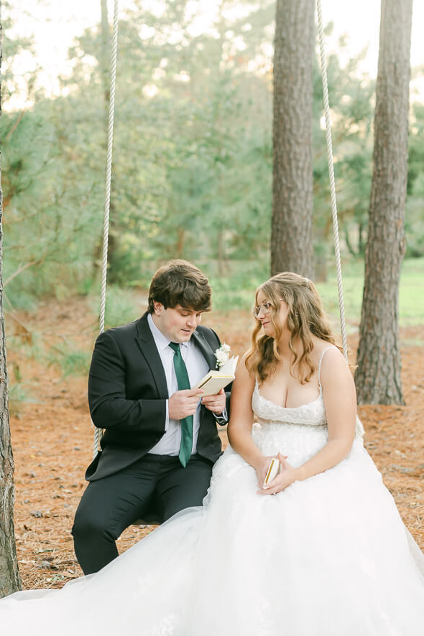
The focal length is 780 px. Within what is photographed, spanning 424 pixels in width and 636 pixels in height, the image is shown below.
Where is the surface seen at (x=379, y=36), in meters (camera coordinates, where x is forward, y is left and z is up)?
(7.12, -1.53, 2.58)

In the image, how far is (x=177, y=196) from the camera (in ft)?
45.8

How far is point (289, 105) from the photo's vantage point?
22.2ft

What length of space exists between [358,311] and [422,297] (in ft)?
15.9

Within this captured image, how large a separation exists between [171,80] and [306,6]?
37.9 ft

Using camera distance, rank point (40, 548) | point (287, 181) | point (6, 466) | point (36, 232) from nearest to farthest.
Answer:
point (6, 466), point (40, 548), point (287, 181), point (36, 232)

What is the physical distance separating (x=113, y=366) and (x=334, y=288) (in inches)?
459

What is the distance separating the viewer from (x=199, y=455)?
3502 millimetres

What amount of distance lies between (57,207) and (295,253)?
8.77 feet

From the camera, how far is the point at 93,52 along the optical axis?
36.0 feet

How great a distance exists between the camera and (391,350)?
7.24 m

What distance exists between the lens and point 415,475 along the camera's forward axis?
17.8 ft

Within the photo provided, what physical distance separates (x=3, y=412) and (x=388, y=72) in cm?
535

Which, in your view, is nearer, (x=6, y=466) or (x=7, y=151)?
(x=6, y=466)

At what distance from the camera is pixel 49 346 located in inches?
319

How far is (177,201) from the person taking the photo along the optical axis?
45.9 feet

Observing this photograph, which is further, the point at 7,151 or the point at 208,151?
the point at 208,151

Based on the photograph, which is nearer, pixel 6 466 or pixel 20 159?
pixel 6 466

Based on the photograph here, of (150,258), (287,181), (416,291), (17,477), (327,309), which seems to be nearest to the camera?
(17,477)

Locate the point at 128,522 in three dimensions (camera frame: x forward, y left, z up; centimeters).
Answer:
(327, 35, -85)

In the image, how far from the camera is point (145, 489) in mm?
3358

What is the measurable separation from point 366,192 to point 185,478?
9.36 meters

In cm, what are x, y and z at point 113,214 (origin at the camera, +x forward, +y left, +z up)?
(1155, 147, 154)
